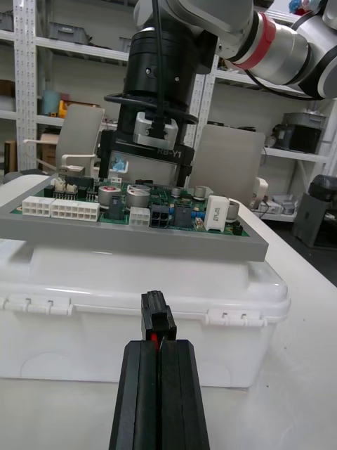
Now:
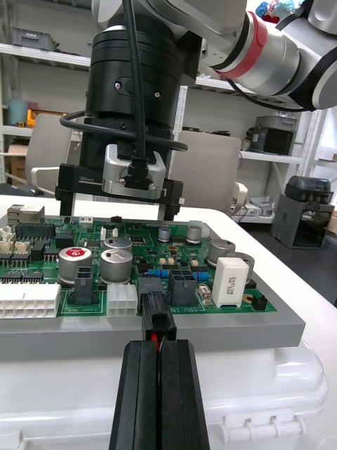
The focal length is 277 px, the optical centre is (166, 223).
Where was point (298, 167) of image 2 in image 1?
[324, 166]
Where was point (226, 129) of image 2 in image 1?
[252, 125]
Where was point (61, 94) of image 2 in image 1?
[92, 86]
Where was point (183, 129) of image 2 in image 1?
[208, 123]
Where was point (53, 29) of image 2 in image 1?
[87, 23]
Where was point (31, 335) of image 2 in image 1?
[81, 228]
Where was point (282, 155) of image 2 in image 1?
[308, 153]
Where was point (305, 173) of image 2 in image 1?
[332, 172]
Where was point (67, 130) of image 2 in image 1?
[96, 120]
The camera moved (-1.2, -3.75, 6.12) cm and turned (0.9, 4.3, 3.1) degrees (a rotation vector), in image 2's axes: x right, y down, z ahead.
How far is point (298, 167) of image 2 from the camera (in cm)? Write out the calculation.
Match in image 1: (324, 166)
Lens distortion: small
Corrected for the turn = (324, 166) rotated by (-0.9, -4.3, -3.1) degrees = (294, 165)
Parallax in x = 294 − 298 = -4 px, too small to triangulate
Depth by eye ≈ 306.0 cm
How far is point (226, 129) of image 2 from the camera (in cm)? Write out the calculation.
Match in image 1: (252, 125)
Lens distortion: small
Corrected for the turn = (252, 125) rotated by (-0.9, -4.3, -3.1) degrees = (224, 128)
Parallax in x = 224 − 226 = -2 px, too small to triangulate
Depth by eye ≈ 317.4 cm
